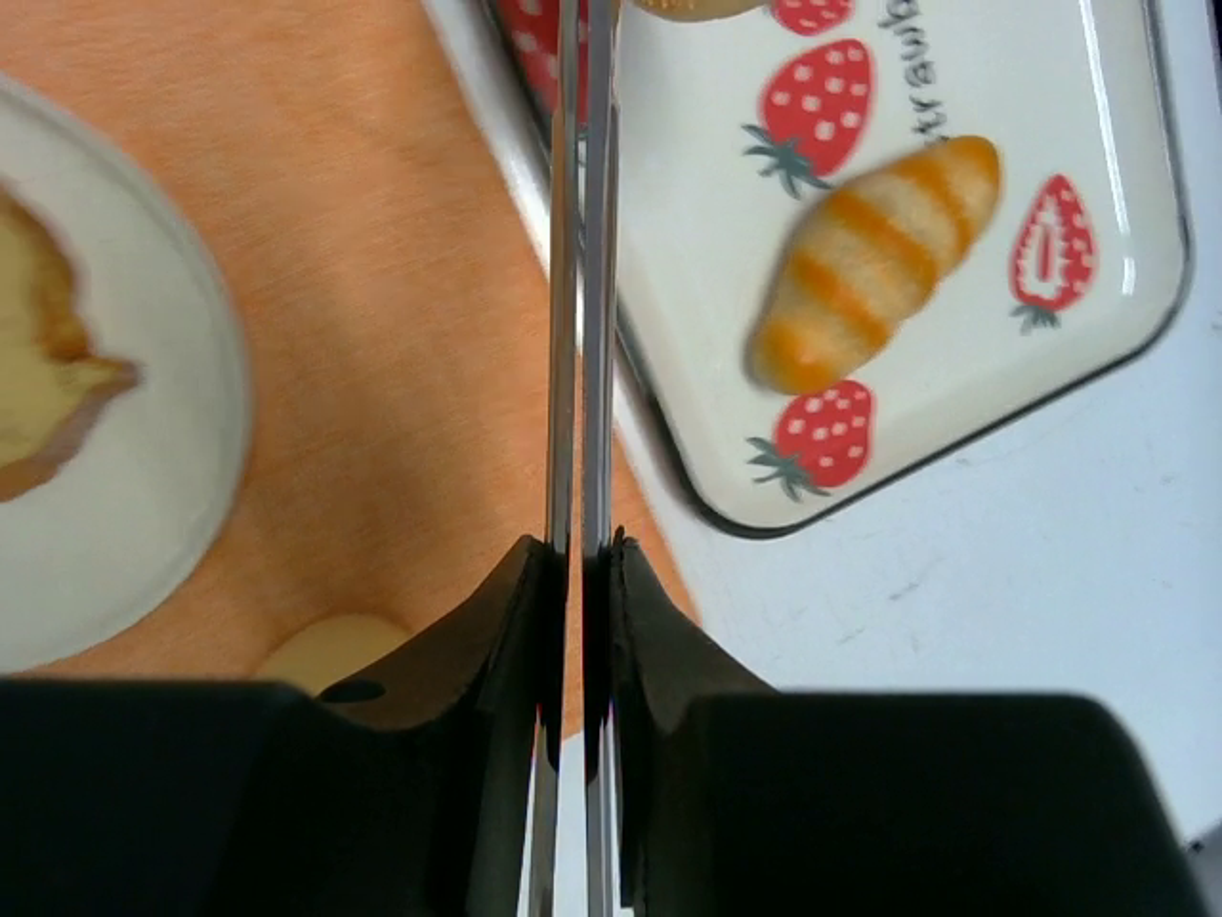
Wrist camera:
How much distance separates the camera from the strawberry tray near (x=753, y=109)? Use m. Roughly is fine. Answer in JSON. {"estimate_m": 0.29}
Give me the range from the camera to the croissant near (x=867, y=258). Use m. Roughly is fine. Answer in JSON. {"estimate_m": 0.29}
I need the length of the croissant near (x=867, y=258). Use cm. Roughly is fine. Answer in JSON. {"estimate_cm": 13}
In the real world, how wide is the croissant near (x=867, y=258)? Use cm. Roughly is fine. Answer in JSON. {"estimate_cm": 6}
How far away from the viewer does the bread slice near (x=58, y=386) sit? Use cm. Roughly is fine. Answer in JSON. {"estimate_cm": 23}
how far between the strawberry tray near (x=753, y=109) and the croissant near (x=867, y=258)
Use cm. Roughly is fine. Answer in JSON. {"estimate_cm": 7}
